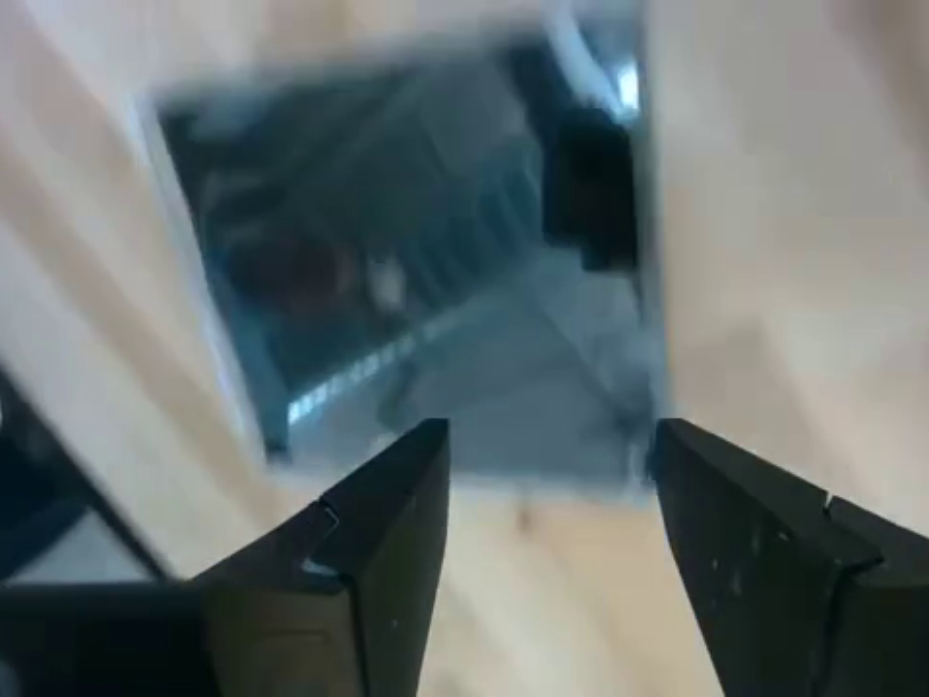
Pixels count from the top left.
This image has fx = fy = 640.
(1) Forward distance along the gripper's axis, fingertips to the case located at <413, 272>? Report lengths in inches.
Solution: 3.4 inches
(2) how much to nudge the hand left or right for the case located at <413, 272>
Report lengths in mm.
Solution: 38 millimetres to the left
